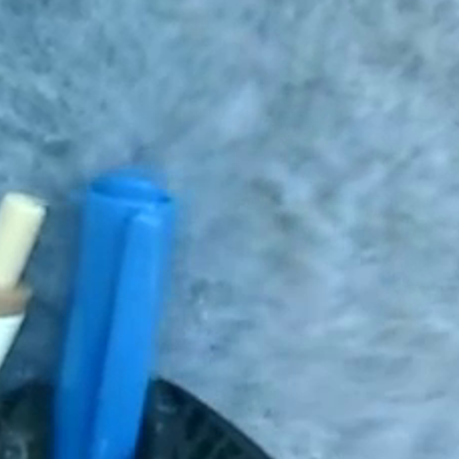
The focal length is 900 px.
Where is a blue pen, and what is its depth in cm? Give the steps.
Location: (125, 242)
Edge pixels: (52, 443), (133, 455)
Apparent span = sqrt((133 - 52)^2 + (455 - 443)^2) = 82 px
Physical span ≈ 1.0 cm
Depth = focal length * physical span / apparent span = 900 * 1.0 / 82 = 11.0 cm
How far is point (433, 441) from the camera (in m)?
0.120
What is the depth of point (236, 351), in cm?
11.7
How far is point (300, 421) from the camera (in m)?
0.120
